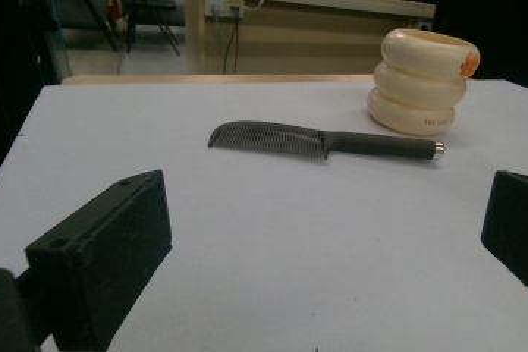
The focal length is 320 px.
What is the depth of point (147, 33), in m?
3.54
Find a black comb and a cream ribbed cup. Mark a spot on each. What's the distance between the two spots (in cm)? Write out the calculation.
Black comb: pixel (326, 140), depth: about 29.8 cm
Cream ribbed cup: pixel (423, 81), depth: about 32.6 cm
Difference across the image: about 12.1 cm
Depth difference = 32.6 - 29.8 = 2.8 cm
Total distance = sqrt(difference across the image^2 + depth difference^2) = sqrt(12.1^2 + 2.8^2) = 12.4 cm
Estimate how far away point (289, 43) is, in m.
1.57
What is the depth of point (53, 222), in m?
0.18
